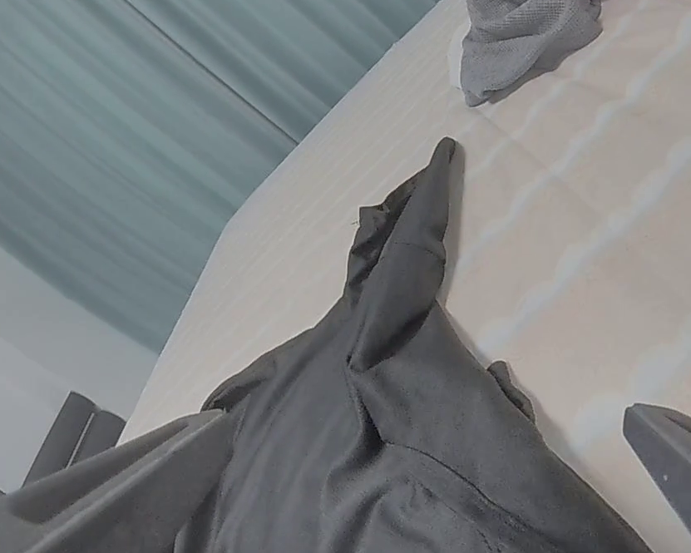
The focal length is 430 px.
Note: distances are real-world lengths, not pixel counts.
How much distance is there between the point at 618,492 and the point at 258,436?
0.291 metres

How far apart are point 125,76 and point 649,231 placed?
1.942 meters

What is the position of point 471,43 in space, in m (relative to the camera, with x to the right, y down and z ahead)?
(0.126, -0.238, 0.388)

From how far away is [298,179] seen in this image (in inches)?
38.32

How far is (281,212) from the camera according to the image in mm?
881

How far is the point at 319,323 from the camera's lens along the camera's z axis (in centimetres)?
38.0

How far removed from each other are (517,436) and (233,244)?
1.101 meters

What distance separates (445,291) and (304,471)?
0.498 feet

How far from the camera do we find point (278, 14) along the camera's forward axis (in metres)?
1.417

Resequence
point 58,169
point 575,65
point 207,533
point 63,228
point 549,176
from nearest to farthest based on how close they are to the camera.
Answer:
1. point 549,176
2. point 575,65
3. point 207,533
4. point 58,169
5. point 63,228

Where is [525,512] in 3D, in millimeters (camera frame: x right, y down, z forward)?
(63, 90, 144)

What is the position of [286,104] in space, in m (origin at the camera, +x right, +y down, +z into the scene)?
(-0.249, -0.674, 1.637)

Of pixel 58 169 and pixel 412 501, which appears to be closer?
pixel 412 501

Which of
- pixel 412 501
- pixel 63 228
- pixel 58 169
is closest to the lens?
pixel 412 501

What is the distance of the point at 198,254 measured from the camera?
2137mm

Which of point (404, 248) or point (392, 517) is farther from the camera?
point (404, 248)

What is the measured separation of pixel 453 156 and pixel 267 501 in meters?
0.321

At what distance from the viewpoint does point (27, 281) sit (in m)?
2.236

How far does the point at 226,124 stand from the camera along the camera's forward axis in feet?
5.588

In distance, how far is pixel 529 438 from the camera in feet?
0.527

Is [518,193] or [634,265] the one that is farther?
[518,193]

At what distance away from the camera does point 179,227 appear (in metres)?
2.048

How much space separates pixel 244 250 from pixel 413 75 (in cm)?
52.8
